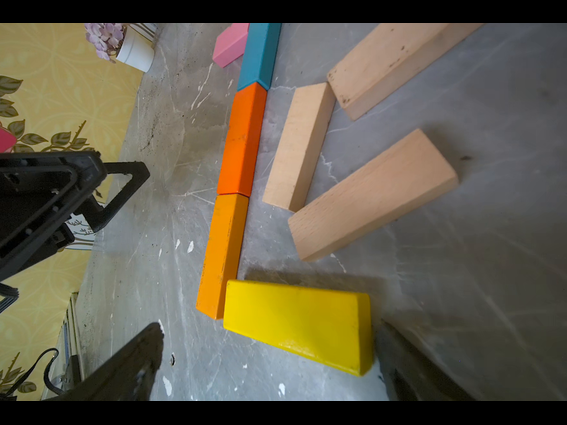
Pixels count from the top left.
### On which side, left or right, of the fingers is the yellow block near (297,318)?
Right

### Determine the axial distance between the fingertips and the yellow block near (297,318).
0.6 inches

